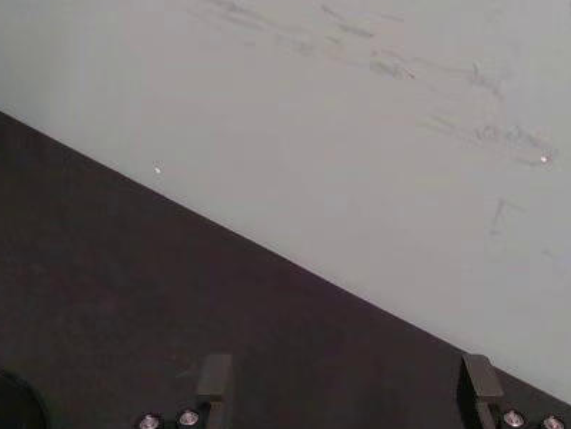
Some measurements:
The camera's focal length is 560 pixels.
depth of the surface at (518,208) (m) = 0.38
camera-to-surface at (289,86) distance (m) = 0.41
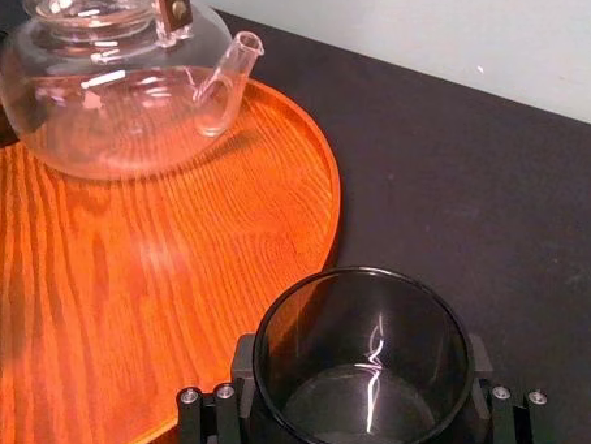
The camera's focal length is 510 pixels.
depth of the surface at (290,13) (m) = 0.49
camera-to-surface at (68,50) distance (m) = 0.28
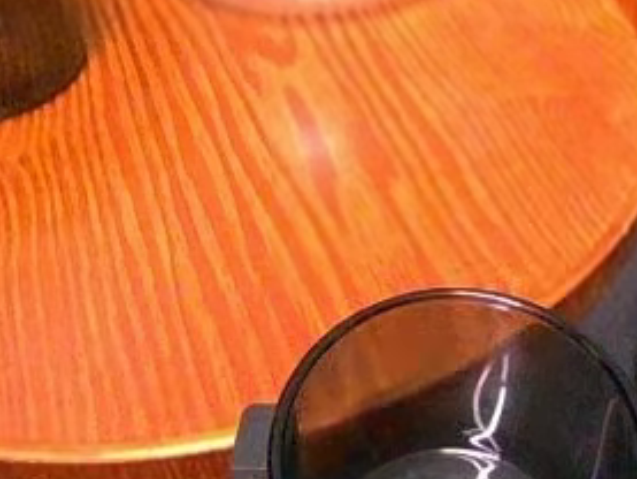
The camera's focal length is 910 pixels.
depth of the surface at (224,74) (m) = 0.32
camera-to-surface at (559,166) distance (m) = 0.28
